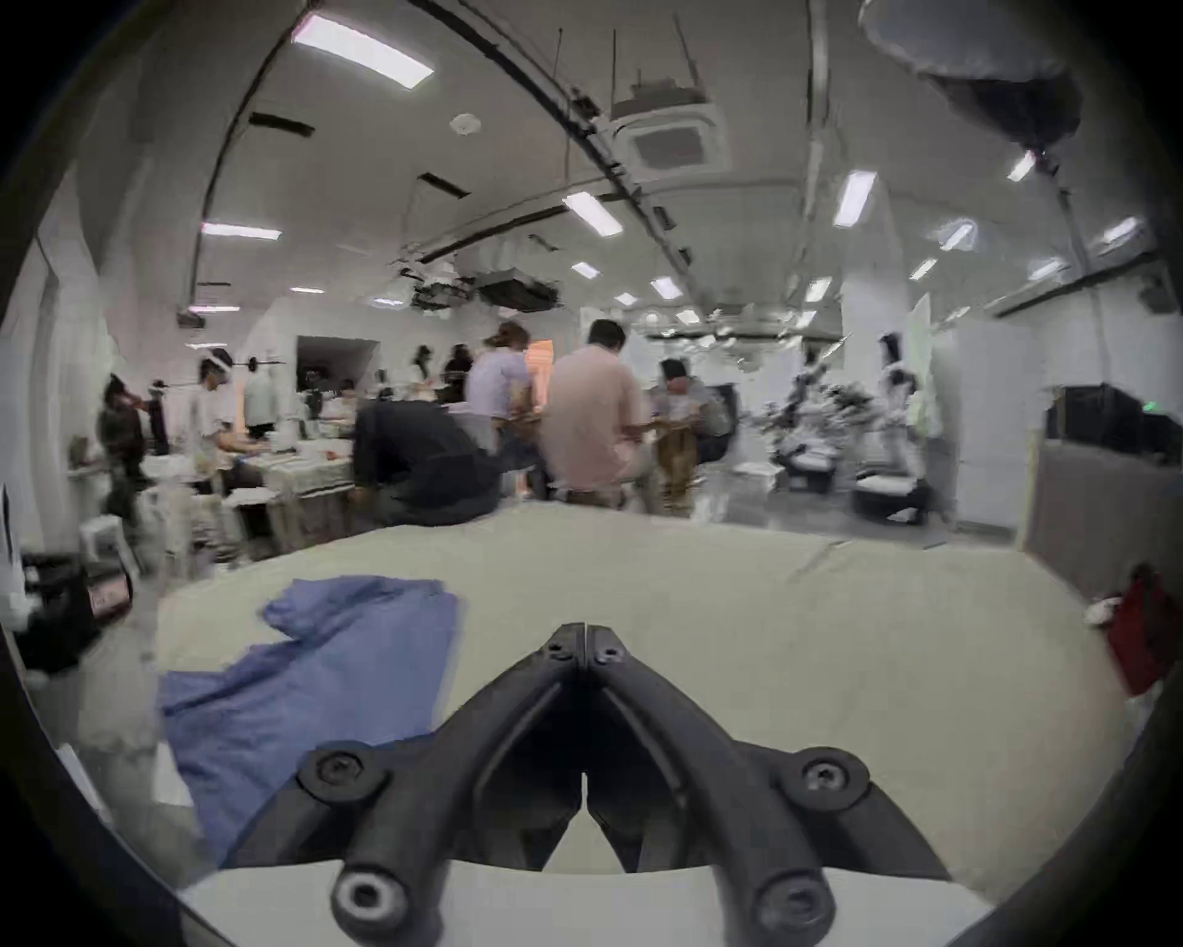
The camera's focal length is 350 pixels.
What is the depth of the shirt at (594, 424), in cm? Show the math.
Real size ≈ 62.3 cm
Edge pixels: (582, 489), (608, 351)
Apparent size = sqrt((608 - 582)^2 + (489 - 351)^2) = 140 px
Depth = focal length * real size / apparent size = 350 * 62.3 / 140 = 155.8 cm
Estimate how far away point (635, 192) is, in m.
3.466
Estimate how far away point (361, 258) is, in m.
4.859
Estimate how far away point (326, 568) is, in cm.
63.7
